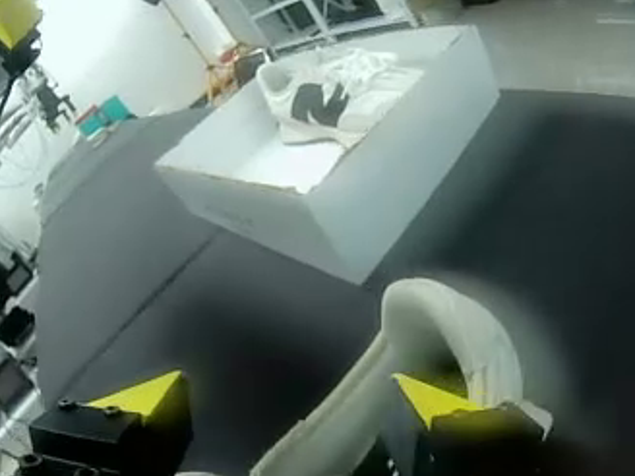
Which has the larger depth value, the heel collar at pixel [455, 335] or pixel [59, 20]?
pixel [59, 20]
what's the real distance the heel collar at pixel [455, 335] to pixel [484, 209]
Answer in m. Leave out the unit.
0.218
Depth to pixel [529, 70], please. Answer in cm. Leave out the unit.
183.3
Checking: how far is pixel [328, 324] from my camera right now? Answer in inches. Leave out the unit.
12.8
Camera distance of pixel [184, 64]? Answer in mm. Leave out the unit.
4230
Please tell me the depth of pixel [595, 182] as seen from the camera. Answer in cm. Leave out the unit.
27.6
